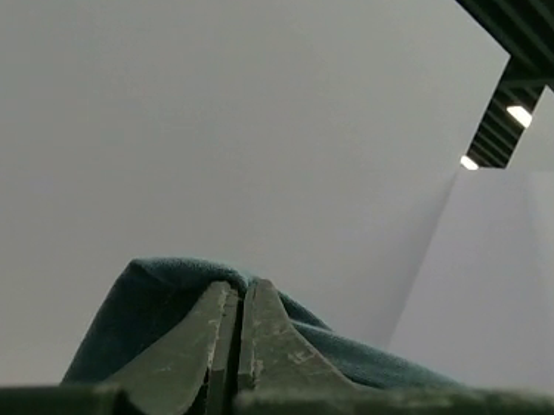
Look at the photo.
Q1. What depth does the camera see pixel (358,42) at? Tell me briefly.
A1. In camera coordinates, pixel (358,42) has a depth of 1.11 m.

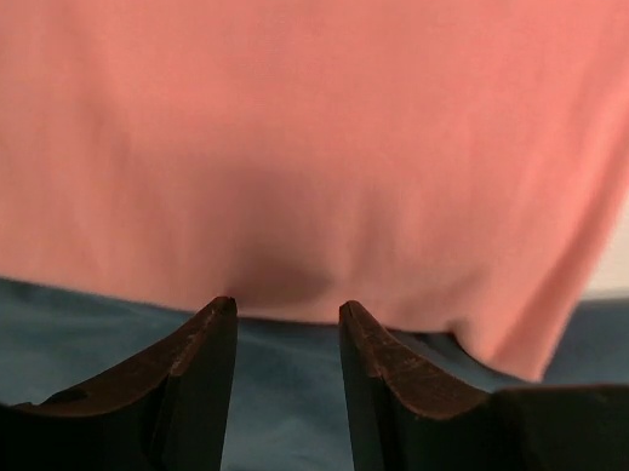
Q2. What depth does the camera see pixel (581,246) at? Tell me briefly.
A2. In camera coordinates, pixel (581,246) has a depth of 0.15 m.

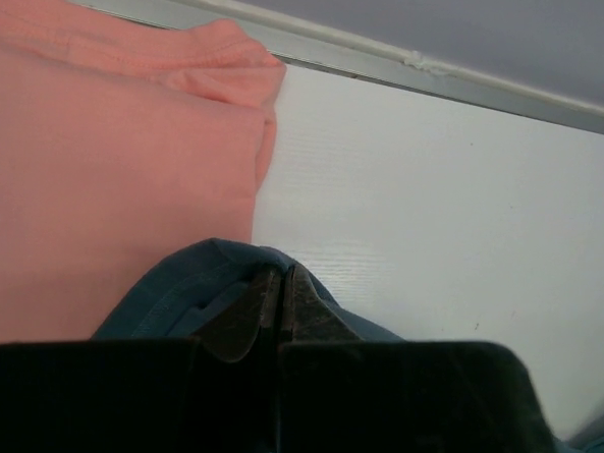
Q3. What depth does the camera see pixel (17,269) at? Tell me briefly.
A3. In camera coordinates, pixel (17,269) has a depth of 0.17 m.

